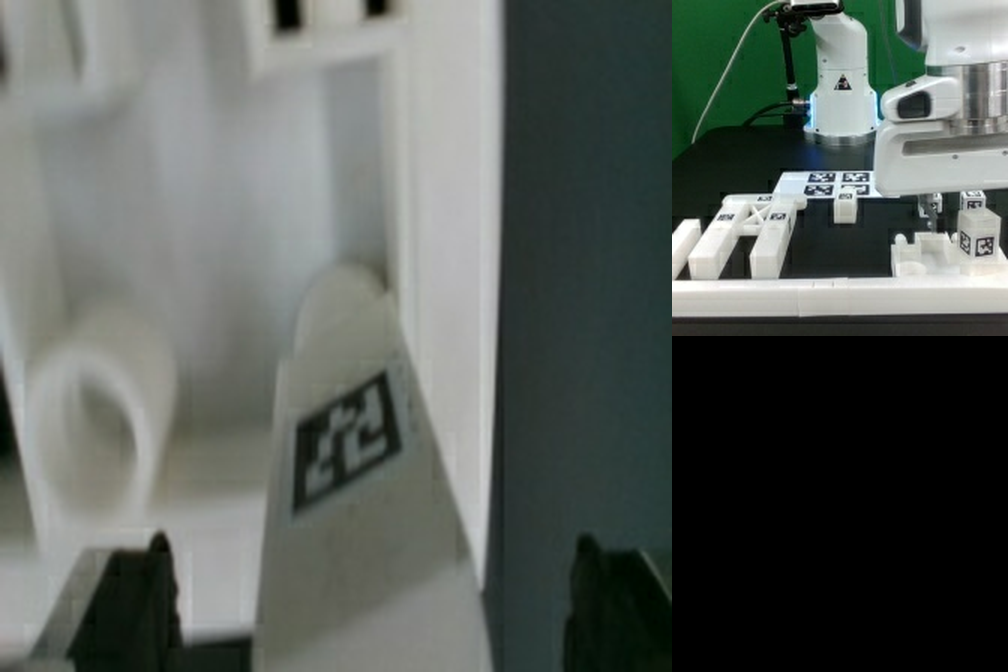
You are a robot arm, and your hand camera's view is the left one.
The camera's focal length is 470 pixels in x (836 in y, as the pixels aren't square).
The depth of the round socket at (x=97, y=421) is 14.1 cm.
Going straight from the tag at (x=373, y=451) to the round socket at (x=97, y=421) covers 9.7 cm.
Comparing the tag at (x=373, y=451) and the point at (x=250, y=193), the more distant object is the point at (x=250, y=193).
The real-world distance between the point at (x=250, y=193) and the point at (x=76, y=184) is approximately 4.8 cm.
The estimated distance from the point at (x=487, y=454) to the point at (x=19, y=295) is 12.3 cm.
